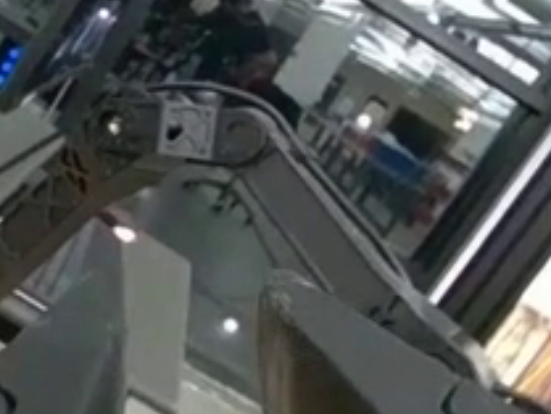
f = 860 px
range pixel 467,148 to pixel 80,212 (metres):
3.29
dist pixel 206,370 to pixel 431,104 (metres):
1.44
sensor-to-pixel 428,104 distance (metres):
3.68
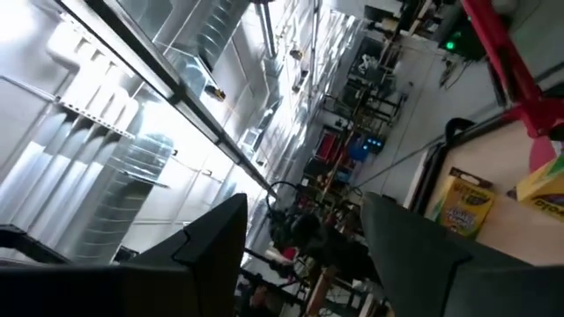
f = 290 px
range pixel 112,224 to pixel 299,121 (metres):
3.77
dist pixel 140,247 to pixel 92,173 (metres):
2.07
sensor-to-pixel 250,106 distance (metres):
5.44
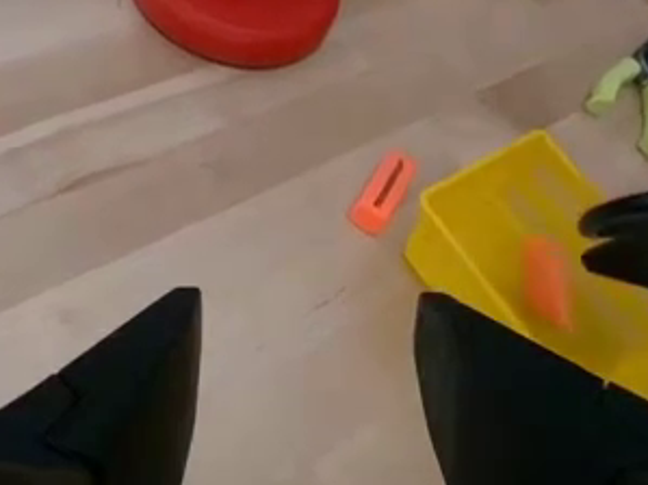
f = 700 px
range pixel 20,31 to pixel 217,3 (metres):
0.12
dist pixel 319,291 to pixel 100,44 (metres):
0.21
sensor-to-pixel 20,31 distance (metres):
0.40
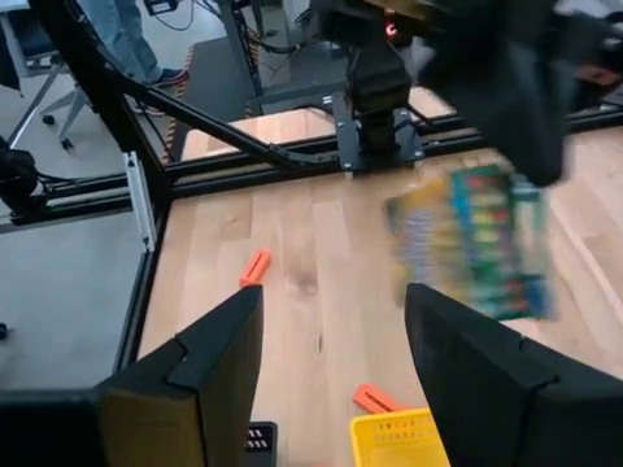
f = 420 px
range pixel 396,165 to pixel 361,235 (metres):
0.14
dist pixel 378,439 to pixel 611,139 (metres):
0.55
sensor-to-pixel 378,439 distance (metres):
0.40
